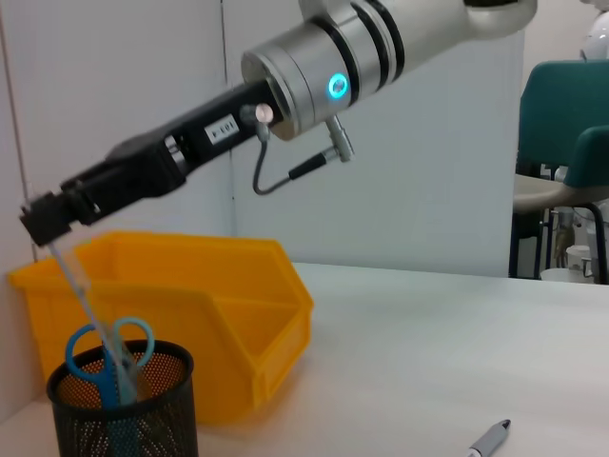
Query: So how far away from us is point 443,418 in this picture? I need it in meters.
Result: 0.461 m.
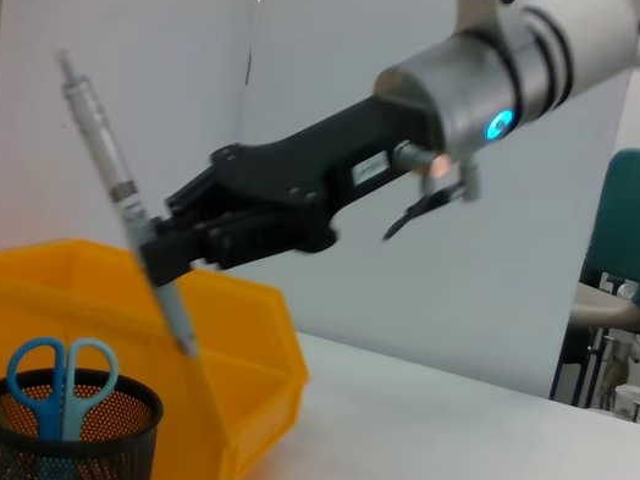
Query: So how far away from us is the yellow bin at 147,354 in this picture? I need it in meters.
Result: 0.433 m.
